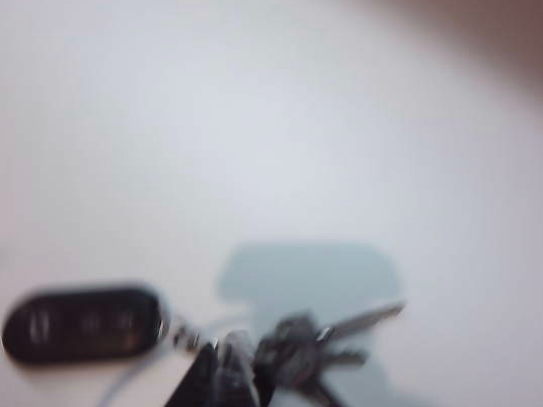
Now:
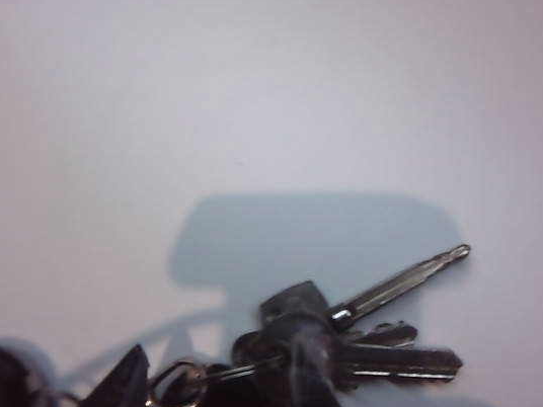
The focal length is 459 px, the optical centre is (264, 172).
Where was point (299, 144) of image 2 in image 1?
[302, 225]
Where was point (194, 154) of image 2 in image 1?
[240, 224]
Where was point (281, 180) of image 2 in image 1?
[289, 246]
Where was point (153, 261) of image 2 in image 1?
[213, 285]
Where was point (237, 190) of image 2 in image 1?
[264, 249]
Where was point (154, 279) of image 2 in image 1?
[213, 296]
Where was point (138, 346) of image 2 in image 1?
on the gripper
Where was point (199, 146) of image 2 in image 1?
[243, 220]
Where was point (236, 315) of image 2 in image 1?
[258, 321]
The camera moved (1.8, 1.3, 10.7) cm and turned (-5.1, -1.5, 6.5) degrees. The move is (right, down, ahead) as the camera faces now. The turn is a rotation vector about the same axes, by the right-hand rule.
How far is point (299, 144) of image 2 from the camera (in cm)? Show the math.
In image 1: (302, 225)
Lens distortion: small
With the camera's turn undone = (302, 225) rotated by (5.1, 1.5, -6.5) degrees = (317, 179)
Shift in y = 179 - 144 = 35 px
Pixels from centre = 179 - 172 = 7 px
Depth = (focal length * move down - pixels from centre * move ahead) / shift = (459 * 1.3 - 7 * 10.7) / 35 = (596.7 - 74.9) / 35 = 521.8 / 35 = 14.9 cm
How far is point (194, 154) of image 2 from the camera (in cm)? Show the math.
In image 1: (240, 224)
Lens distortion: small
With the camera's turn undone = (240, 224) rotated by (5.1, 1.5, -6.5) degrees = (256, 185)
Shift in x = 256 - 194 = 62 px
Pixels from centre = 256 - 264 = -8 px
Depth = (focal length * move right - pixels from centre * move ahead) / shift = (459 * 1.8 - (-8) * 10.7) / 62 = (826.2 - (-85.6)) / 62 = 911.8 / 62 = 14.7 cm
